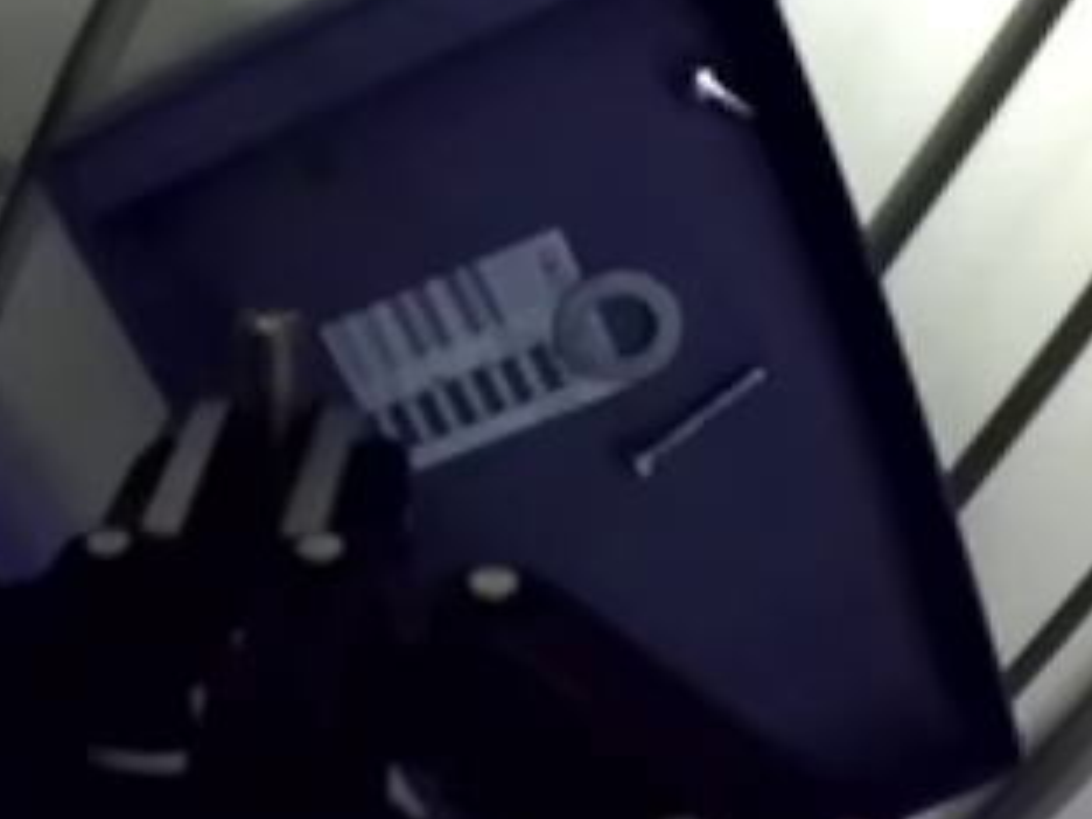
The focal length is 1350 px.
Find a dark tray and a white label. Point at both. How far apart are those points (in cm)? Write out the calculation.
Dark tray: at (442, 148), depth ~ 24.4 cm
White label: at (456, 379), depth ~ 26.1 cm
Difference across the image ~ 4.3 cm
Depth difference = 26.1 - 24.4 = 1.7 cm
Total distance = sqrt(difference across the image**2 + depth difference**2) = sqrt(4.3**2 + 1.7**2) = 4.6 cm
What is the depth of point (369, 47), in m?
0.213
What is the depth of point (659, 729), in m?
0.110
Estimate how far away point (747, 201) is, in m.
0.249
